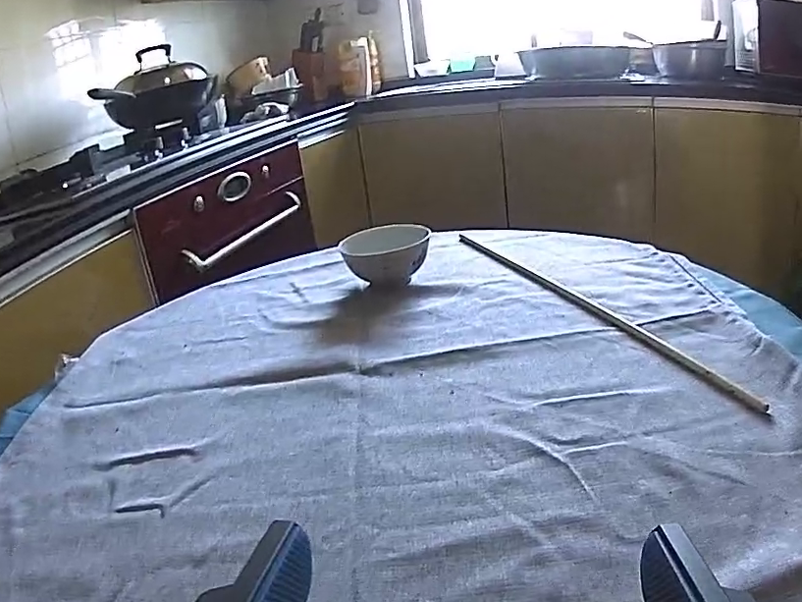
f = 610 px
Query: In the frame, is the white bowl at (381, 255) to the right or to the left of the long thin stick at (665, 348)?
Result: left
Query: In the robot's view, is the white bowl at (381, 255) narrower than 2 inches? Reply YES or NO.
Result: NO
Query: Down or up in the picture: which way must the long thin stick at (665, 348) go to end up at the white bowl at (381, 255)?
Result: up
